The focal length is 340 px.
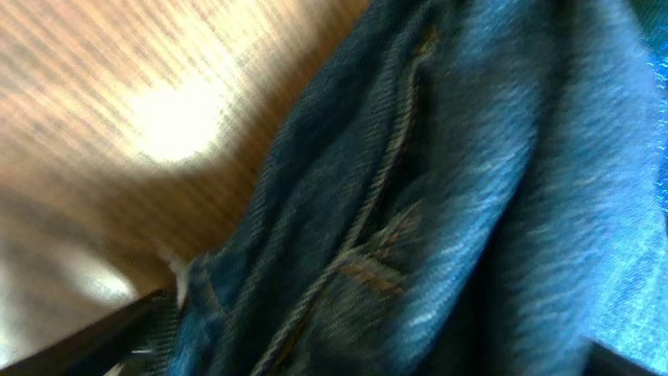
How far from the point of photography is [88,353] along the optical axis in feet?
0.205

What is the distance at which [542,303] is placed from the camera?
2.25 inches

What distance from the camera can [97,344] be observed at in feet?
0.214

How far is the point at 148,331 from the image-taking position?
0.268 ft

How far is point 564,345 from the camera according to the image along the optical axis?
0.064m

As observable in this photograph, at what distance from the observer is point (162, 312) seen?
87mm

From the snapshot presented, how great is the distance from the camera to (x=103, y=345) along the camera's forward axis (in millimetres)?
66

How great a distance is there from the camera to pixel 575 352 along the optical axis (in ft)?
0.206
